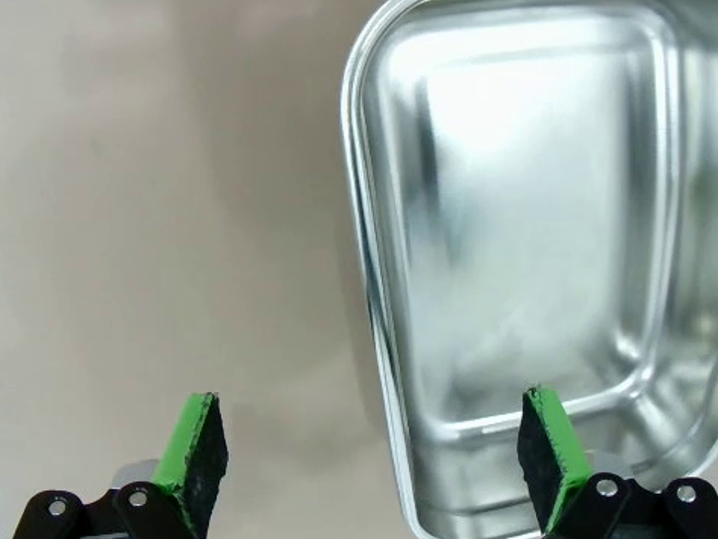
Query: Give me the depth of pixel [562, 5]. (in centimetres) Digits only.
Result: 14.8
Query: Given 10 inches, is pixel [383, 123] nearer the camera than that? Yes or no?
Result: Yes.
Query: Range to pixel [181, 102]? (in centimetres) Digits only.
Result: 15.8
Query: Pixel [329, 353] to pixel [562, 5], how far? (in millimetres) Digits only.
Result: 145
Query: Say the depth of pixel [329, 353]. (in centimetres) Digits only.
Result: 20.3
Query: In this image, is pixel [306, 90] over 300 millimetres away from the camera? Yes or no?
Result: No.
